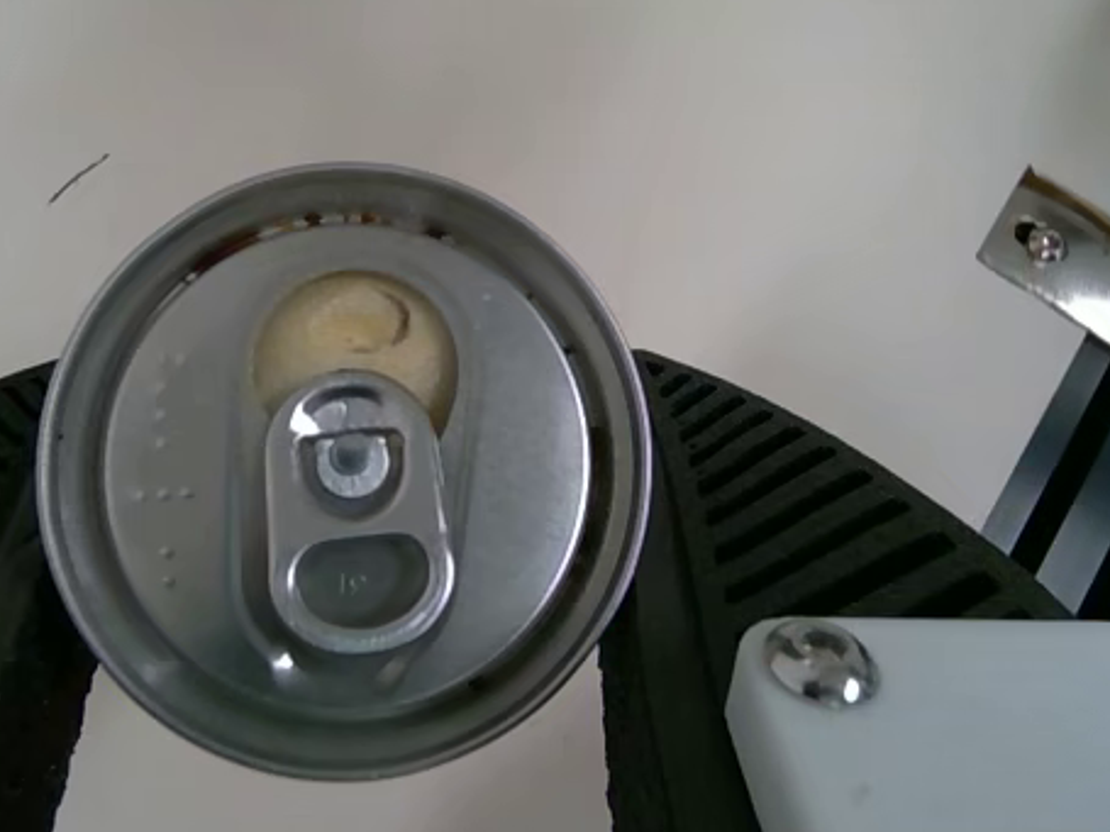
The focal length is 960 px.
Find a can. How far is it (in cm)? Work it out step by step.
Location: (345, 442)
Edges: (343, 164), (343, 777)
Apparent size = 777 − 164 = 613 px
Physical size ≈ 6.0 cm
Depth = focal length × physical size / apparent size = 960 × 6.0 / 613 = 9.4 cm
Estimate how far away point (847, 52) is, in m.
0.31
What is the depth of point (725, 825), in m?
0.07
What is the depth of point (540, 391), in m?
0.10
